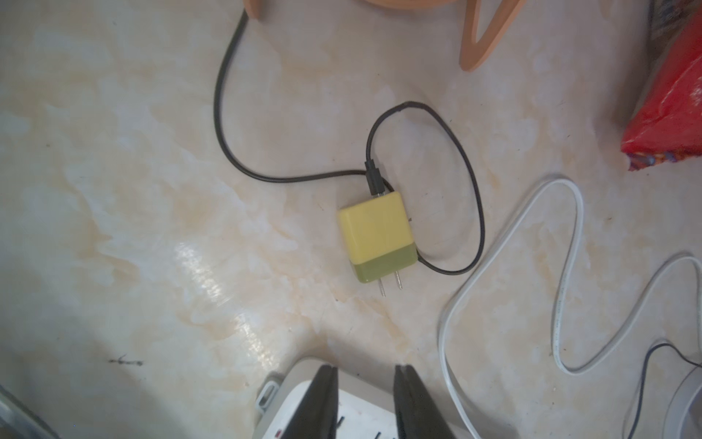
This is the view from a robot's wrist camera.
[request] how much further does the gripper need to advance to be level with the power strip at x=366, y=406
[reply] 0.039 m.
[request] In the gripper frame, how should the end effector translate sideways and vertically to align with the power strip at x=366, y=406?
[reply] Right by 0.009 m, down by 0.099 m.
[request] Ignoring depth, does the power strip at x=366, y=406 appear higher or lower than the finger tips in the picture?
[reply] Lower.
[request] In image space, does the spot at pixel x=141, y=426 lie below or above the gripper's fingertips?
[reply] Below.
